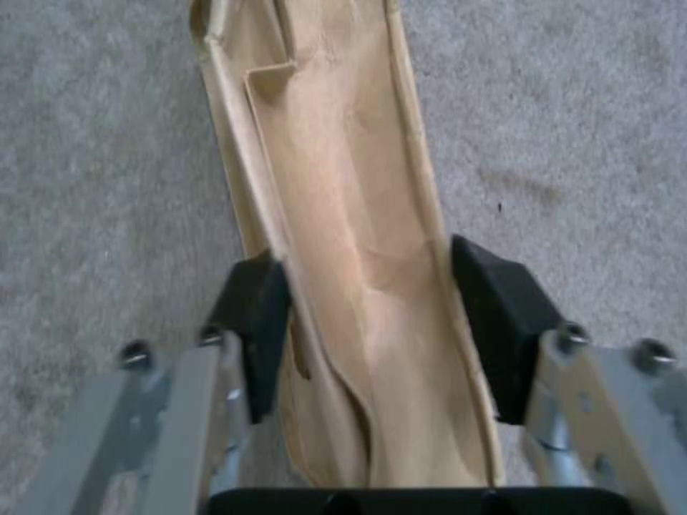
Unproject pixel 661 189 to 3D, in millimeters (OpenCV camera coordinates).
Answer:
(162, -27, 179)

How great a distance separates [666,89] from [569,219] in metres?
0.074

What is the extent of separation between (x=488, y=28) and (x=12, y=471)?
0.863 ft

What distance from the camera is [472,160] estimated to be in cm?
17.0

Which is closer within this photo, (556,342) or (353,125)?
(556,342)

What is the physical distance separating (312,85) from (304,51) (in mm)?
11

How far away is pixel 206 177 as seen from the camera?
0.157 meters

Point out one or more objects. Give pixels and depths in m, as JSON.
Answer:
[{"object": "brown paper bag", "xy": [343, 236], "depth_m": 0.141}]

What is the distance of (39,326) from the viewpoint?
0.488 ft

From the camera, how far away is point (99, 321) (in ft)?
0.496

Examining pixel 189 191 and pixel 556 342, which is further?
pixel 189 191

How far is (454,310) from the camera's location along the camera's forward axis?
0.135 meters

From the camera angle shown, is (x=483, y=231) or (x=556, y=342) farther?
(x=483, y=231)

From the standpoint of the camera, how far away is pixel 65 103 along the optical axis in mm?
151

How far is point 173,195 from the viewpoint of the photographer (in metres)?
0.155

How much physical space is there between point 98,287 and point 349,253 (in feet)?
0.367

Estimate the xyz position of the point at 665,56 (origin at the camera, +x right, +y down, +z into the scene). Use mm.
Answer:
(165, -78, 179)

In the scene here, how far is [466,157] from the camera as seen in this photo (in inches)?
6.69
